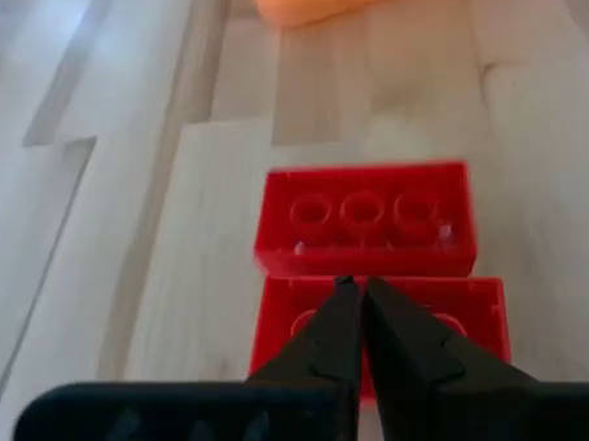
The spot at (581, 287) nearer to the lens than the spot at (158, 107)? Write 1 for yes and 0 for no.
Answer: 1
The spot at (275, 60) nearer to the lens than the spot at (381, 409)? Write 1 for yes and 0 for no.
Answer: 0
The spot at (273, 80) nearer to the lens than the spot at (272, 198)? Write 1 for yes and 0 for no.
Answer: 0
